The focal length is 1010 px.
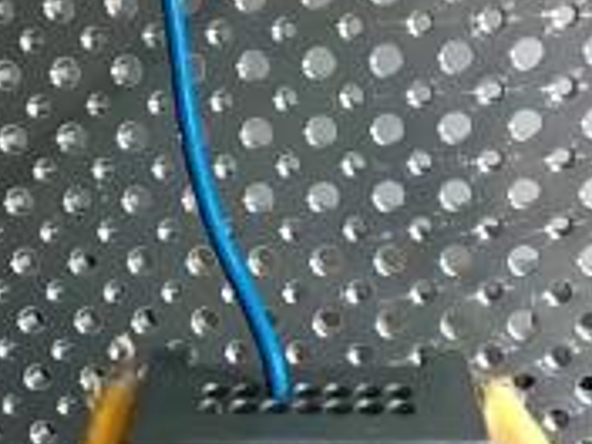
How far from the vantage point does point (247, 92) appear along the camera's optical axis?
30.9 centimetres

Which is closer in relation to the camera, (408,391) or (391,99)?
(408,391)

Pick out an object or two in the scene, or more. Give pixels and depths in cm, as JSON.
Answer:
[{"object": "black connector", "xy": [307, 435], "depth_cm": 11.9}]

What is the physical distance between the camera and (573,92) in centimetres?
29.4

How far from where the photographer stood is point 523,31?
0.957 ft

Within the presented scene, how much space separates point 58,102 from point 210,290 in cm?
7.6

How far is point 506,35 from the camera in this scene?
293mm

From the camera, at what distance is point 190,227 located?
0.320 meters

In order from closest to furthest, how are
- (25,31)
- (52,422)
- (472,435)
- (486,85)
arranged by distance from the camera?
1. (472,435)
2. (486,85)
3. (25,31)
4. (52,422)

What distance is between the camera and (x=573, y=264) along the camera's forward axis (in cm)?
30.1

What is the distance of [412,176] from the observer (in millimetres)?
305

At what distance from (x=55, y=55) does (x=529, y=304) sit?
6.49 inches

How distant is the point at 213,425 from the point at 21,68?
0.738 ft

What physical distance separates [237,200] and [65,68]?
6.8 cm

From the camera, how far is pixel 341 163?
1.012 ft

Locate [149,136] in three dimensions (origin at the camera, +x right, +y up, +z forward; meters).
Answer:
(-0.046, 0.027, 0.318)

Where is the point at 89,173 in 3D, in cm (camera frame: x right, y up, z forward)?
(-6.6, 1.5, 32.3)

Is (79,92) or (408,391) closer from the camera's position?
(408,391)
